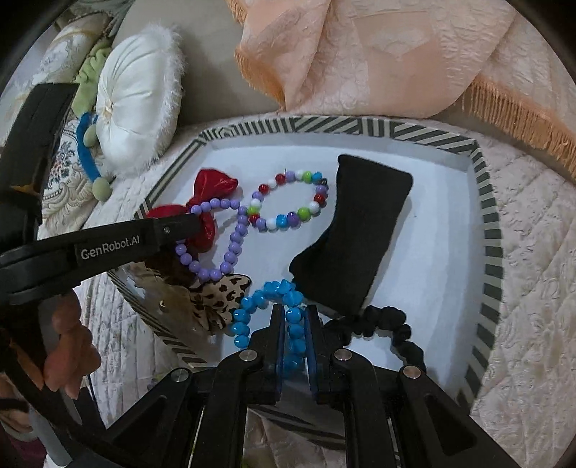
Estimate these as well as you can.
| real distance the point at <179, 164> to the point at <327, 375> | 28.9 centimetres. |
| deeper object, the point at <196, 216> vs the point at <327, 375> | The point at <196, 216>. |
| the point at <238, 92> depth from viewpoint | 34.4 centimetres. |
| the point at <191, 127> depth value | 43.0 centimetres. |
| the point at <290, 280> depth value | 15.2 centimetres. |
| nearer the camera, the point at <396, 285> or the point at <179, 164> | The point at <396, 285>. |
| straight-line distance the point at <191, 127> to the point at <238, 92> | 16.0 centimetres. |
